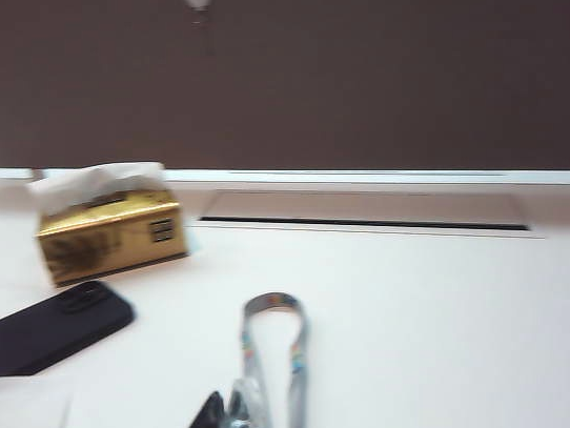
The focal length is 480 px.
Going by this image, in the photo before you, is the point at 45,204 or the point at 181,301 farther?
the point at 45,204

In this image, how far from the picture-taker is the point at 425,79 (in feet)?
1.92

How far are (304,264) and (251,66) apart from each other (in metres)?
0.28

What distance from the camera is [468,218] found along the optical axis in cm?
55.2

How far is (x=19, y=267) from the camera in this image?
0.50 m

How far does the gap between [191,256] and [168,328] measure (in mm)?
122

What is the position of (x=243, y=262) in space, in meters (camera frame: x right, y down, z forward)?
(-0.043, 0.050, 0.488)

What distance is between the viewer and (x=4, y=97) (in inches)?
27.39

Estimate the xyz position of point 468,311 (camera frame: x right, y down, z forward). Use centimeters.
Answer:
(15.0, 8.0, 39.6)

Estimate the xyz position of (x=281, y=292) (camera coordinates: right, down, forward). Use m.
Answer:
(-0.003, 0.067, 0.407)

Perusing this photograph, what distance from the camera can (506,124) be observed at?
59.4 cm

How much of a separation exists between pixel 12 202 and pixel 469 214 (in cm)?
61.4

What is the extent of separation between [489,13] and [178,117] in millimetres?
405

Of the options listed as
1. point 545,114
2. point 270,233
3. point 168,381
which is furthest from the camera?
point 545,114

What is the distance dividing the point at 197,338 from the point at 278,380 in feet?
0.28

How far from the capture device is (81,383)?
1.117 feet

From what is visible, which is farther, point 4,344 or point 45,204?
point 45,204

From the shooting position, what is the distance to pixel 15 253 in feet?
1.74

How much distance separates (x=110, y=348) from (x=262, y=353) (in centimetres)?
12.1

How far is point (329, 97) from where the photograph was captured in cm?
61.5

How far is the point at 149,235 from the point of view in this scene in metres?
0.48

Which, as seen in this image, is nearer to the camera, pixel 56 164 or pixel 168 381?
pixel 168 381

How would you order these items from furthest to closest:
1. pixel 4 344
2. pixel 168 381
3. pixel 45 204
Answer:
pixel 45 204 → pixel 4 344 → pixel 168 381
